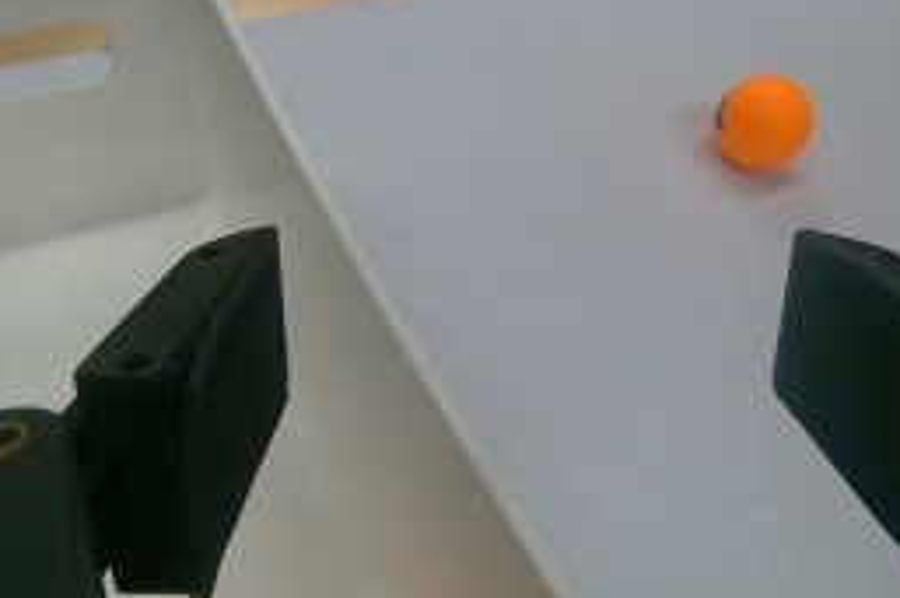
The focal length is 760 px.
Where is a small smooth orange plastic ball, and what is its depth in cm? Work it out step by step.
Pixel: (768, 120)
Endpoints: (716, 122), (810, 122)
Span in the image = 810 − 716 = 94 px
Real span ≈ 3.8 cm
Distance = focal length × real span / span in the image = 760 × 3.8 / 94 = 30.7 cm
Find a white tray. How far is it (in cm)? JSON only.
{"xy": [5, 208], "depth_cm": 25.3}
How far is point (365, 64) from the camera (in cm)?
35.7
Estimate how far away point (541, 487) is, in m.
0.23
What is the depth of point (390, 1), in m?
0.39
